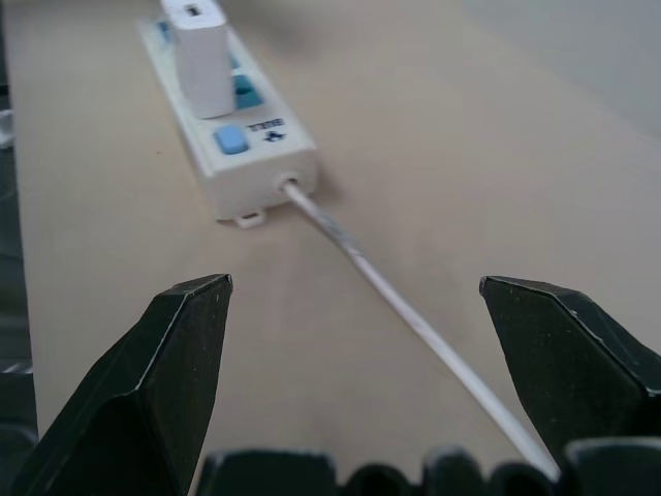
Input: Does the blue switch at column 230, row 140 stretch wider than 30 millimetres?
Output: No.
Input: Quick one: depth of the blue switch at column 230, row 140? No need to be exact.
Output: 20 centimetres.
